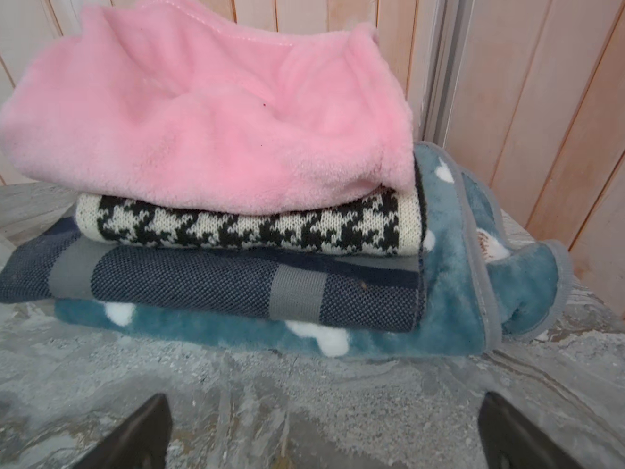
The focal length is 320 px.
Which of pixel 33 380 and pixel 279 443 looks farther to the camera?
pixel 33 380

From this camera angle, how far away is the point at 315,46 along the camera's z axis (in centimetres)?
26.3

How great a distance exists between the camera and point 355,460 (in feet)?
0.564

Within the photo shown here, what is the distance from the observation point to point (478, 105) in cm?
39.0

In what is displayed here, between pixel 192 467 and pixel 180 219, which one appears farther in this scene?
pixel 180 219

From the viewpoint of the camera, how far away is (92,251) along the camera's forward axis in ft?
0.732

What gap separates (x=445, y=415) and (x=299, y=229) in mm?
137

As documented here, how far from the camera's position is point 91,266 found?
0.716 ft

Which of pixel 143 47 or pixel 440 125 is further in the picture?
pixel 440 125

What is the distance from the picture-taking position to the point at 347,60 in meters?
0.232

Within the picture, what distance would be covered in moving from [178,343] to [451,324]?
190mm

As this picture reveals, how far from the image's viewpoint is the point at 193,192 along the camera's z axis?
7.72 inches

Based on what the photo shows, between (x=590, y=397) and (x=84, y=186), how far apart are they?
33.7 centimetres

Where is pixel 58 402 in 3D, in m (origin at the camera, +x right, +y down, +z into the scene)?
(-0.160, 0.099, 0.209)

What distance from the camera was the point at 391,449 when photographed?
0.573ft

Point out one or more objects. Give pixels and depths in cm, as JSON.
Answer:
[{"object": "pink blanket", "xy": [196, 114], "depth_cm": 20.2}]

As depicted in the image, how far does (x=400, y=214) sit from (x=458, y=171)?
0.146 m

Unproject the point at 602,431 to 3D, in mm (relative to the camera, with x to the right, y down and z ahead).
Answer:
(168, 106, 175)
